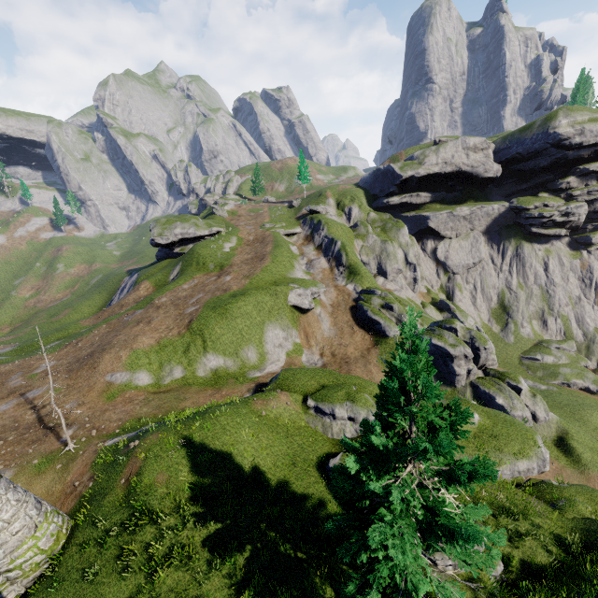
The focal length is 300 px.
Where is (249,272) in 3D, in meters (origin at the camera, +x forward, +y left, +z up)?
(41.25, 6.90, 3.67)

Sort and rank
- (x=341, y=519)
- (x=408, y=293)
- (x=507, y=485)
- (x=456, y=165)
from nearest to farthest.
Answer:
(x=341, y=519)
(x=507, y=485)
(x=408, y=293)
(x=456, y=165)

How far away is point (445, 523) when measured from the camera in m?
8.26

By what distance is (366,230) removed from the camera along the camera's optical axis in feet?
188

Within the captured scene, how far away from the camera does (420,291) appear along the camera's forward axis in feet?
187

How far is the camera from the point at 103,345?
31109 mm

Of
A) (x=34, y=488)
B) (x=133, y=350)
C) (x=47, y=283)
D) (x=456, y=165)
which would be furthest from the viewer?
(x=47, y=283)

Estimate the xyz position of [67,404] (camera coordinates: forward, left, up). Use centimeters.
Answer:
(2531, 1958, -890)

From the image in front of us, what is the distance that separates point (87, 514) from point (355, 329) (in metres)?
29.2

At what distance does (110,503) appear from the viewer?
52.0ft

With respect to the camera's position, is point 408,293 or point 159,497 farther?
point 408,293

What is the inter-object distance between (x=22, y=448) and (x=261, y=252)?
33.8 m

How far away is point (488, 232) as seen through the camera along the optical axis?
61438mm

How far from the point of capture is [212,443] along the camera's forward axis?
17.8m

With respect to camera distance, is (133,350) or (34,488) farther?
(133,350)

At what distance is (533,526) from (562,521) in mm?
2023

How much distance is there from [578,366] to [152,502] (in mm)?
64458

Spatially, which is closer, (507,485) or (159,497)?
(159,497)

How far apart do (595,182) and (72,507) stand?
8588cm

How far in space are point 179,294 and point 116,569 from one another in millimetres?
29462

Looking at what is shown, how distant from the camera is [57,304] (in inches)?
2616

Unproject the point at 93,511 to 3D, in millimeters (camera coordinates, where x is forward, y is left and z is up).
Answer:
(15805, 10841, -11236)

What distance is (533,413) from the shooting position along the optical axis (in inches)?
1124
